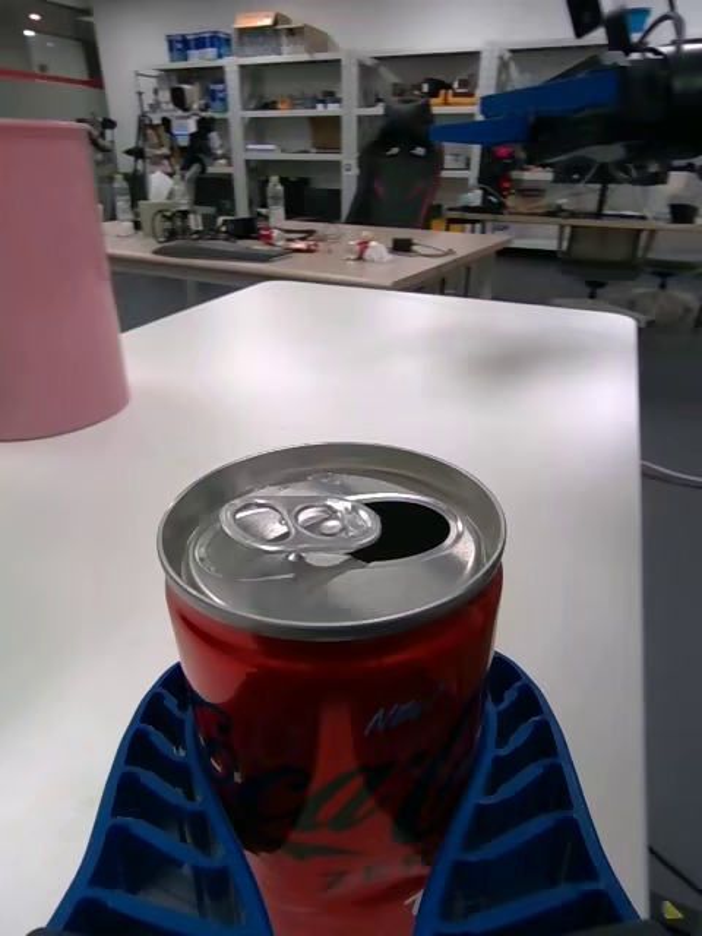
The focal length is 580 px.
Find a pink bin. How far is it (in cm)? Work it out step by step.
Location: (59, 329)
Opposite edges: (64, 123), (64, 432)
Size in the image = 432 - 123 = 309 px
Actual size: about 22.6 cm
Distance = focal length * actual size / size in the image = 580 * 22.6 / 309 = 42.4 cm
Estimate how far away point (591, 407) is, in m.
0.523
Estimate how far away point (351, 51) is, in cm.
592.1
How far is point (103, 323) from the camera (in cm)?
47.6
